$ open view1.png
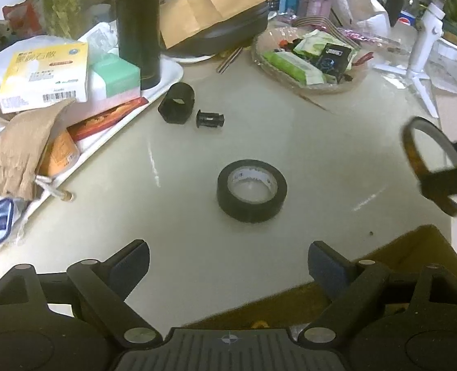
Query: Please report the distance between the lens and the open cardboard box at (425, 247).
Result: Depth: 23.1 centimeters.
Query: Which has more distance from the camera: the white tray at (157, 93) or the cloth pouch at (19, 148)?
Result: The farther one is the white tray.
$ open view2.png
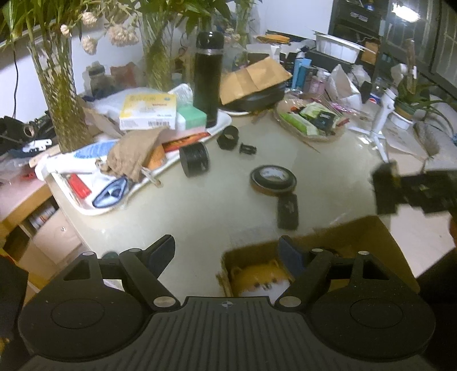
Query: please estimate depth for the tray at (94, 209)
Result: About 29.1 centimeters.
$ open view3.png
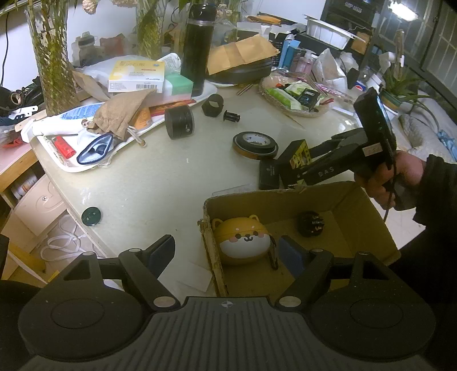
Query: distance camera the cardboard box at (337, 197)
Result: I'd say 29.9 centimeters.
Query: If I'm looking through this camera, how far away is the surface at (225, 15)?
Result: Approximately 42.9 centimeters.
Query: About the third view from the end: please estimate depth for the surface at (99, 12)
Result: Around 70.4 centimeters.
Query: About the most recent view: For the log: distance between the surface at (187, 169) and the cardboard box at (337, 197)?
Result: About 24.3 centimeters apart.
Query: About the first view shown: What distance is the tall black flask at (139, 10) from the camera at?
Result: Roughly 35.5 centimeters from the viewpoint.
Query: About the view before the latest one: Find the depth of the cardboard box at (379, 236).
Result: About 24.5 centimeters.
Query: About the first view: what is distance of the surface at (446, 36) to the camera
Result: About 117.6 centimeters.
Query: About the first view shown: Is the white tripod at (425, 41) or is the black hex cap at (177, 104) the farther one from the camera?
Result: the white tripod
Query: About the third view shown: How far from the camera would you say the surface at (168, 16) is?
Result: Looks like 84.6 centimeters.
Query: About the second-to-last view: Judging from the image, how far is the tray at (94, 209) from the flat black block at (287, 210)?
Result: Just about 31.2 centimeters.
